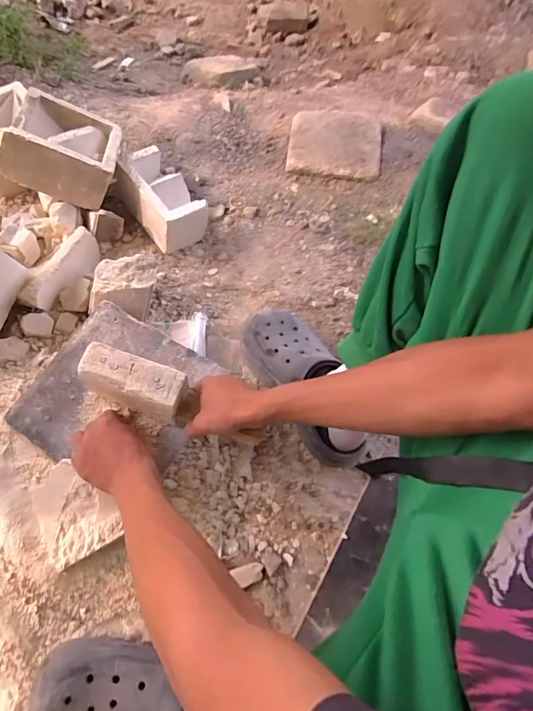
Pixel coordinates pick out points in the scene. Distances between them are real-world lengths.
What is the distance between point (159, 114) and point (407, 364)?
2.980 feet

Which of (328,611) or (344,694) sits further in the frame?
(328,611)

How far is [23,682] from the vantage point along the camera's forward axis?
0.46 metres

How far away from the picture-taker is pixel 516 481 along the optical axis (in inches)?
15.13

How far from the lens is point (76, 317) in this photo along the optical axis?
0.69 meters

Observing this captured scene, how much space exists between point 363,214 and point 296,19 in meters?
1.17

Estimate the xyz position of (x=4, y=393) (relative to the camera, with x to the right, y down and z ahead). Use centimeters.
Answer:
(-40.9, 5.9, 58.6)

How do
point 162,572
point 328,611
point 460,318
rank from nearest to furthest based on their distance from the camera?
1. point 162,572
2. point 460,318
3. point 328,611

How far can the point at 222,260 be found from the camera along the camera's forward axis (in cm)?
83.0

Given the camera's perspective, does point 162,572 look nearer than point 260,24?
Yes

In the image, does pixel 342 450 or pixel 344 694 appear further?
pixel 342 450

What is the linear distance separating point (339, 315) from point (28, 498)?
58.7 centimetres

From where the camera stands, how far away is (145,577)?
0.29 metres

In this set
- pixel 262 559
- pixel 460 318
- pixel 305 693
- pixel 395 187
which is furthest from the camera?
pixel 395 187

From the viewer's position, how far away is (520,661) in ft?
0.87

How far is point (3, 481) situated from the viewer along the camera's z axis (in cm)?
51.9

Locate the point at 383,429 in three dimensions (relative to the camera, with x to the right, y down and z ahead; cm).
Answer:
(10.2, 6.6, 43.9)

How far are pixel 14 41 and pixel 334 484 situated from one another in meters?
1.34

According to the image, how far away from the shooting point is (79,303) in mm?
695

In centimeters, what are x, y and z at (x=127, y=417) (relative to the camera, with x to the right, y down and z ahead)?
(-20.6, 8.7, 58.3)

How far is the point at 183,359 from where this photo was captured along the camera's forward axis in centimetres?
64.0

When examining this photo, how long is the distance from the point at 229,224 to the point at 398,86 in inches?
28.06

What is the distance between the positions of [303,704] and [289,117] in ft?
3.61
